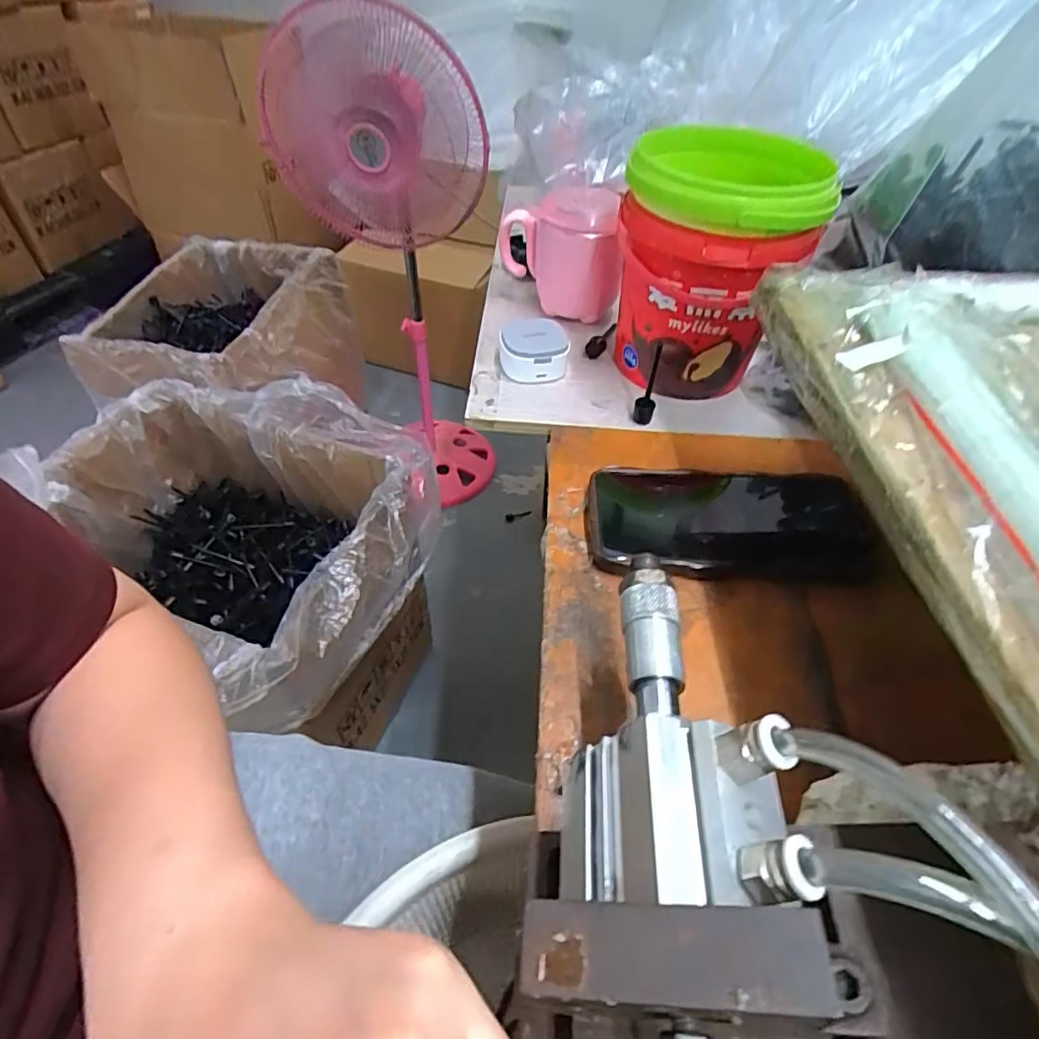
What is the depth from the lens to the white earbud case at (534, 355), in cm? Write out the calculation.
Opposite edges: (498, 351), (569, 351)
Actual size across the line of sight ≈ 5.8 cm
Apparent size = 569 - 498 = 71 px
Focal length ≈ 580 px
Distance from the camera = focal length × actual size / apparent size = 580 × 5.8 / 71 = 47.4 cm
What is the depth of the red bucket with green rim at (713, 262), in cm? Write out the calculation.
Opposite edges: (720, 125), (720, 397)
Actual size across the line of sight ≈ 20.1 cm
Apparent size = 397 - 125 = 272 px
Distance from the camera = focal length × actual size / apparent size = 580 × 20.1 / 272 = 42.9 cm
